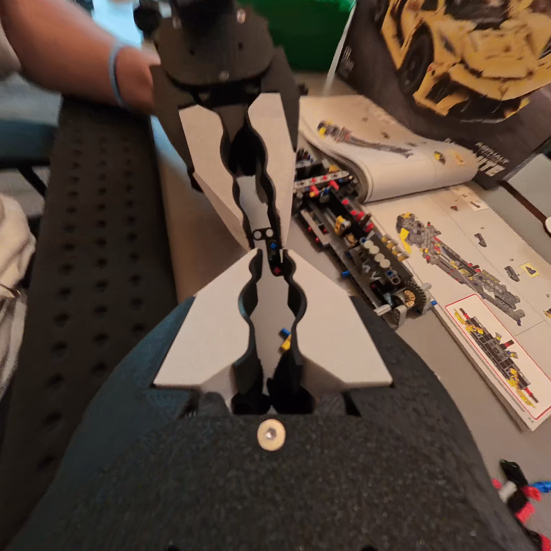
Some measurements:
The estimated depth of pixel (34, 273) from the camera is 0.178 m.
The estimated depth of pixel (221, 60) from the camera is 0.147 m.
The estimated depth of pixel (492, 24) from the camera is 0.287 m.
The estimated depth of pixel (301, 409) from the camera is 0.174 m.
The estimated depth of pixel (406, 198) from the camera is 0.312 m.
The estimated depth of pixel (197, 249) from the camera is 0.233 m.
